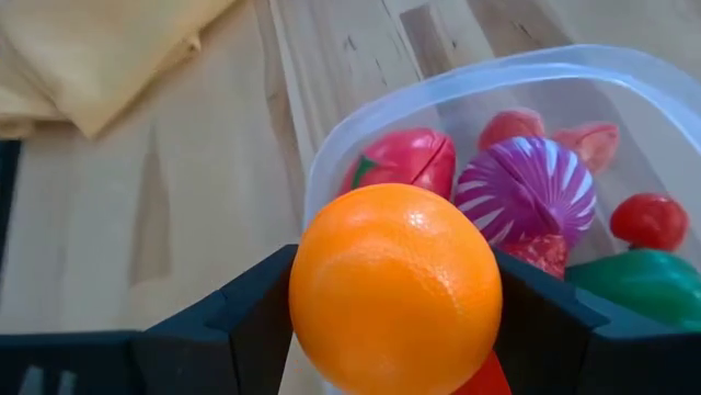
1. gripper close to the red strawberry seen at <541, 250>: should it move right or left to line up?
right
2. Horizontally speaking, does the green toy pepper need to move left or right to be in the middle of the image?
left
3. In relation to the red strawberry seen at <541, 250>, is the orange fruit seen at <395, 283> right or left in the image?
left
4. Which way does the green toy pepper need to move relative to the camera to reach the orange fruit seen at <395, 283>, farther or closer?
closer
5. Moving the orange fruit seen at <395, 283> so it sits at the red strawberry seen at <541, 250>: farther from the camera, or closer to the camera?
farther
